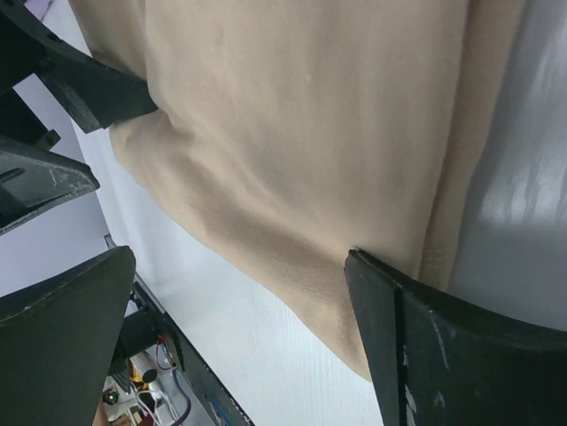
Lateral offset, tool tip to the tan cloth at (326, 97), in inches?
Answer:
1.1 to the right
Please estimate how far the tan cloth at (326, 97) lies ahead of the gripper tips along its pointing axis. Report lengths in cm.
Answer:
2.9
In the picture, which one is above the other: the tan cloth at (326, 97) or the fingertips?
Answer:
the tan cloth at (326, 97)
